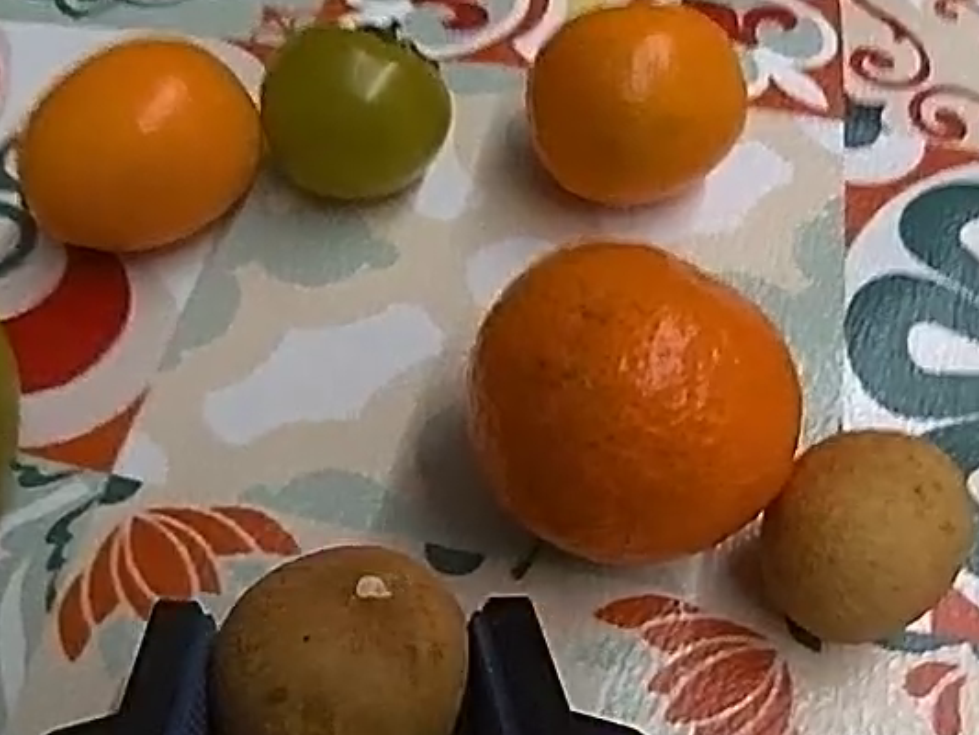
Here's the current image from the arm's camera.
Sweeping the gripper from the image's left edge toward its right edge, which object does it meet first, the small round brown fruit located at (338, 667) or the orange fruit located at (634, 401)? -> the small round brown fruit
After rotating the photo 90 degrees counterclockwise, is the orange fruit located at (634, 401) lower or higher than the small round brown fruit located at (338, 667)? -> higher
